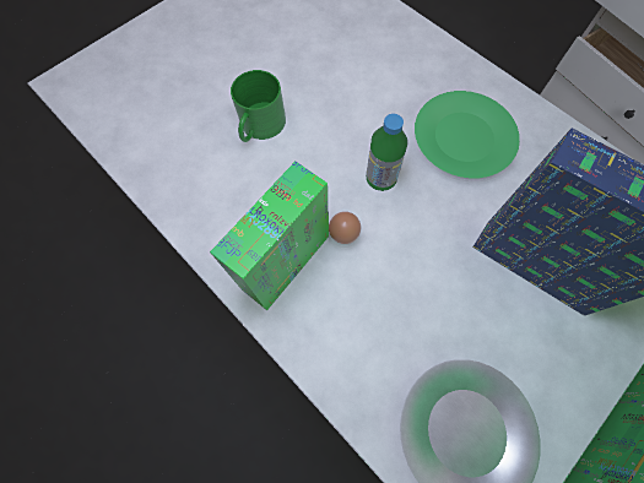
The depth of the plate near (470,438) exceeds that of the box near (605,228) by 13.4 cm.
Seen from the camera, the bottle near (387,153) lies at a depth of 65.8 cm.
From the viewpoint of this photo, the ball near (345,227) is 69.1 cm away.
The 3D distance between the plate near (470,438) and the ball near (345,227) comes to 37.0 cm.
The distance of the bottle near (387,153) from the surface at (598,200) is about 30.3 cm.
